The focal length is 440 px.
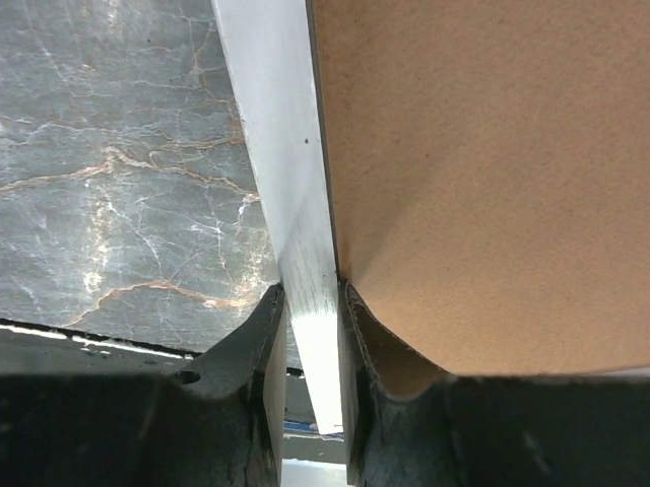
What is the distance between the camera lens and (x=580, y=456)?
1.19 inches

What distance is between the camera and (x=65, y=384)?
33mm

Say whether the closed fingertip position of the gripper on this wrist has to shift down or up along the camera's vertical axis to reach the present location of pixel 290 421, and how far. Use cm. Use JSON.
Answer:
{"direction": "down", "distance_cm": 9.9}

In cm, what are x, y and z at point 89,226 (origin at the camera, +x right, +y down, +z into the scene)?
(-9.0, -0.6, 16.7)

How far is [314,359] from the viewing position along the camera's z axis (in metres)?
0.180

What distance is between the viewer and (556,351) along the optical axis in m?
0.215

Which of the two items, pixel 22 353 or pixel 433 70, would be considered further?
pixel 22 353

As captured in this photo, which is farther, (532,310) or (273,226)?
(532,310)

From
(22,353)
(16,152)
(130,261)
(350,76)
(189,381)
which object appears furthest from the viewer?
(22,353)

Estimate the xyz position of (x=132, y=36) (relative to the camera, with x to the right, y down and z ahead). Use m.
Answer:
(-0.053, -0.057, 0.120)

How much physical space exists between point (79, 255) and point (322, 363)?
109 millimetres

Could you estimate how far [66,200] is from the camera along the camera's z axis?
15.7cm

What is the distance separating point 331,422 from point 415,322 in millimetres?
76

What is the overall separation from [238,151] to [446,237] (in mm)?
79

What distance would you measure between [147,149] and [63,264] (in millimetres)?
73

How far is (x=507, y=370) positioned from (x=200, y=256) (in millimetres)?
161

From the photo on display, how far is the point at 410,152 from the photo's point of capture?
0.451 feet

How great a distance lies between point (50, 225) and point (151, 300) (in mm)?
54

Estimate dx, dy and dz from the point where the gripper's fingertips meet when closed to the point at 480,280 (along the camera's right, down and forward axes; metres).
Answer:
(0.066, -0.002, 0.027)

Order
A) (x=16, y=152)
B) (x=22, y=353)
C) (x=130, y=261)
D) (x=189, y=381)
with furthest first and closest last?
(x=22, y=353), (x=130, y=261), (x=16, y=152), (x=189, y=381)

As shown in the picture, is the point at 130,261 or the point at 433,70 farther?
the point at 130,261

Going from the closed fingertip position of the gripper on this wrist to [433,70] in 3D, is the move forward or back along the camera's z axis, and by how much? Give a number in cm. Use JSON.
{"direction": "back", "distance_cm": 2.6}

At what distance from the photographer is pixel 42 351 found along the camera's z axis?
0.220 m

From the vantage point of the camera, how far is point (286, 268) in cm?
14.7

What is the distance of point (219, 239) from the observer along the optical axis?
17.5cm

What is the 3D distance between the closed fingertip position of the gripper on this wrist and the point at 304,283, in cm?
0.5

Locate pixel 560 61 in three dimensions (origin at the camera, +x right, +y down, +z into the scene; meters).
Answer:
(0.065, -0.051, 0.122)
